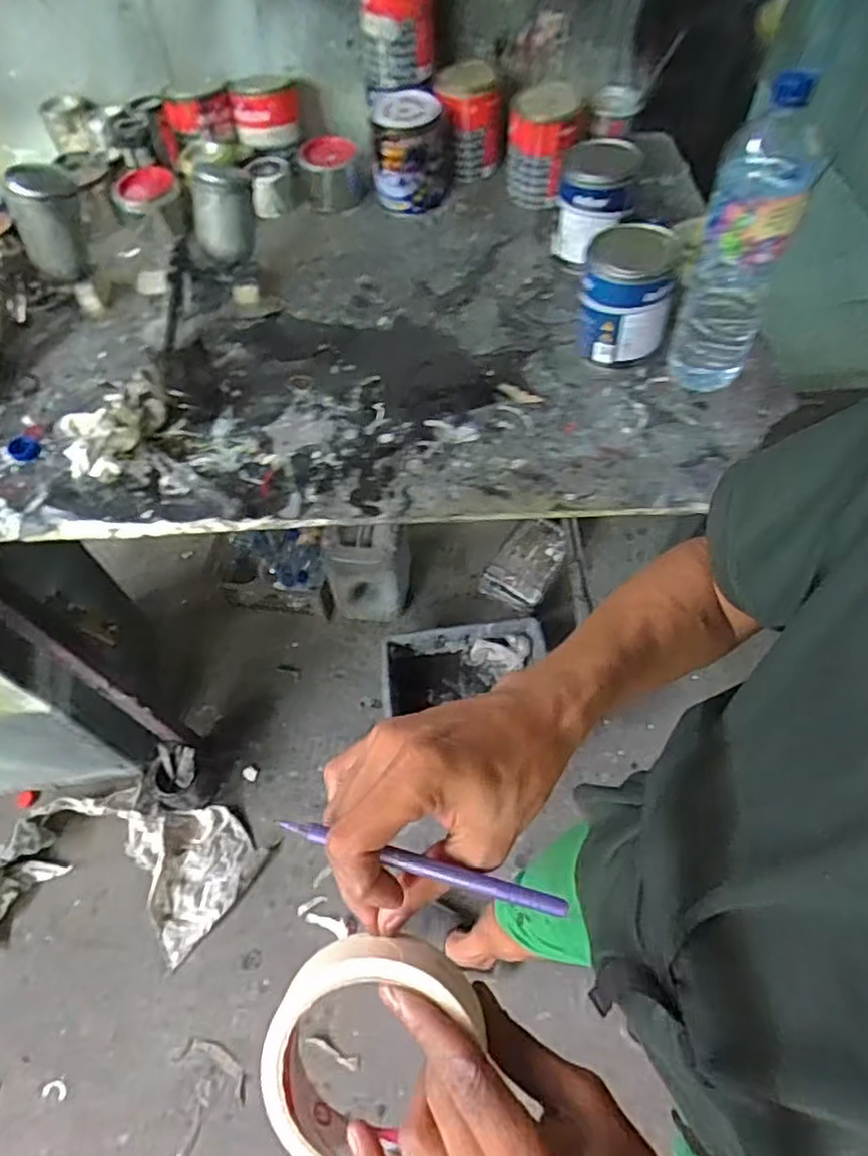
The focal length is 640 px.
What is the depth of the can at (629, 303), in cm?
79.6
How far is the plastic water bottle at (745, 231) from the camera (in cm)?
67.6
